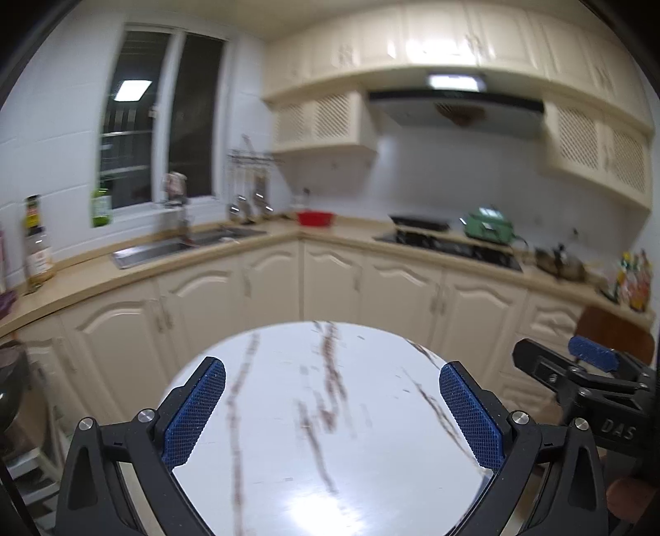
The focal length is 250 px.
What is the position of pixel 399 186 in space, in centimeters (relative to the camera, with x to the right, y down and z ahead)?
(46.7, -71.7, 163.0)

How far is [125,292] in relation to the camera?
2.595 ft

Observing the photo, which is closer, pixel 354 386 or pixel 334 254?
pixel 354 386

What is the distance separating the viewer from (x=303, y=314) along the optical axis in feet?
5.52

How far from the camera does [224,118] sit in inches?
57.74

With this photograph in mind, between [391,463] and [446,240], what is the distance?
1281 mm

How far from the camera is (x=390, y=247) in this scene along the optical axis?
3.982ft

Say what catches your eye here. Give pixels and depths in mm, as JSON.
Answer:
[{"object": "sink", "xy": [173, 245], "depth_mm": 1068}]

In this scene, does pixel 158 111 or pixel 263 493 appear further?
pixel 158 111

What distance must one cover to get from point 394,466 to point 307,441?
11.6 cm

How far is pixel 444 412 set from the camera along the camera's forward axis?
348 mm

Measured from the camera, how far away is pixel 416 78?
1.05m

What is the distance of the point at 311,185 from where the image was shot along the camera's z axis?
6.661 feet

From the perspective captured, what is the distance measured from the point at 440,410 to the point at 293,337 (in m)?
0.33

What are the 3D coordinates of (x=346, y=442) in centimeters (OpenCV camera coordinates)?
(2.2, 19.4, 30.4)

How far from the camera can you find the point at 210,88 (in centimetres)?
132.3

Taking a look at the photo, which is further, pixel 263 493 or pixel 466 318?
pixel 466 318

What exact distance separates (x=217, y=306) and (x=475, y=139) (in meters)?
1.76
